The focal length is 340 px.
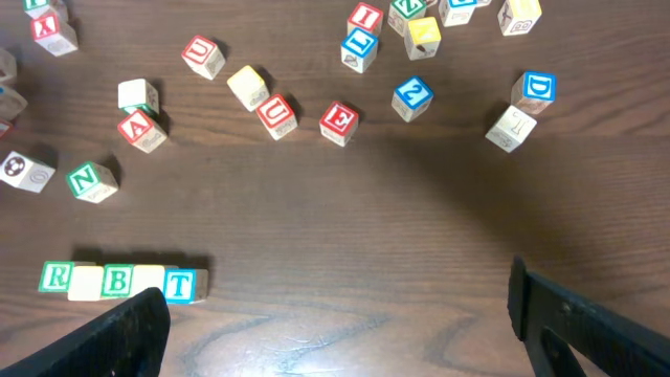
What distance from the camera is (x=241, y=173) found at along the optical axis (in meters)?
0.367

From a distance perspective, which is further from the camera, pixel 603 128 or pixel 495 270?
pixel 603 128

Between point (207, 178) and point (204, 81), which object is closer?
point (207, 178)

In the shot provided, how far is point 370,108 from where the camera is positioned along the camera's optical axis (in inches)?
14.91

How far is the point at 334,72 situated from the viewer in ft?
1.286

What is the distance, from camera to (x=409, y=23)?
36.8 cm

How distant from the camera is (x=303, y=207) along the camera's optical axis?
1.162 ft

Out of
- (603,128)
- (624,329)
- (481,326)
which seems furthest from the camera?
(603,128)

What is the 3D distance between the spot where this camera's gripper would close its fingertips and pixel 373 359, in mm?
257

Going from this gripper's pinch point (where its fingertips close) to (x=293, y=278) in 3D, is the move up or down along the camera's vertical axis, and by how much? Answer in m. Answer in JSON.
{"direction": "down", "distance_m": 0.055}

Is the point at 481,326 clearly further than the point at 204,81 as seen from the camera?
No

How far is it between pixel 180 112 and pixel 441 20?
324 mm

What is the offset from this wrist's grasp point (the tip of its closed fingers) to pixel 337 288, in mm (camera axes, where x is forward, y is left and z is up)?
(238, -6, -64)

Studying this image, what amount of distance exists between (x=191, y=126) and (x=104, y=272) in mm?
172

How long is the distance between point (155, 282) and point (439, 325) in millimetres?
268

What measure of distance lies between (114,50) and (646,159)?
61.4 cm

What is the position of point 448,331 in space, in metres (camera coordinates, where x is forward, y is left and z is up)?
(0.318, -0.110, -0.136)

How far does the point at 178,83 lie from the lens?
0.397 m

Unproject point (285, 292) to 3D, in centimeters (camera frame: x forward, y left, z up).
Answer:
(33.4, 4.6, -10.4)

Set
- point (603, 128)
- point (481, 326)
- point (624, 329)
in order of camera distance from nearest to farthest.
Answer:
point (624, 329) < point (481, 326) < point (603, 128)

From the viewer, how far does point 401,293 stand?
32.9 cm

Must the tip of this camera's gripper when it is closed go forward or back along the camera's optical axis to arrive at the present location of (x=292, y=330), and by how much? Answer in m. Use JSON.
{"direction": "forward", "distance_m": 0.230}

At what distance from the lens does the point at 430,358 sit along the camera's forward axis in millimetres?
313

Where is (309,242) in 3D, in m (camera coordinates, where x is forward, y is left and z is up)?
(0.345, 0.023, -0.056)

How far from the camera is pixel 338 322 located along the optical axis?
1.067 feet

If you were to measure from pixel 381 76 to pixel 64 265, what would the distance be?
37.6 centimetres

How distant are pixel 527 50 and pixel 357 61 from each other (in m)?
0.199
